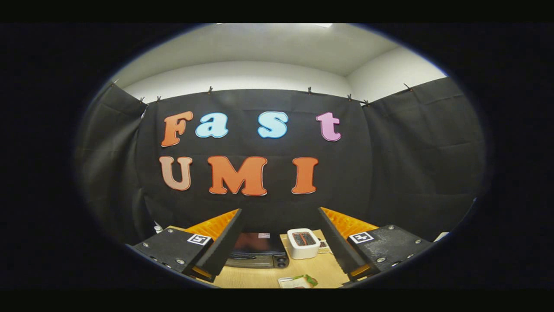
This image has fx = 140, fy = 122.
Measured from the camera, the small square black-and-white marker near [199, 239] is 7.1 centimeters away.
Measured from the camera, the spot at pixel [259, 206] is 83.7 centimeters away.
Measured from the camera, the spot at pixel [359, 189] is 92.2 centimeters away.
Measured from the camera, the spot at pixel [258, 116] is 83.5 centimeters away.
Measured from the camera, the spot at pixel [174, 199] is 76.0 centimeters away.
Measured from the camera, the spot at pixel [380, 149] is 89.2 centimeters away.
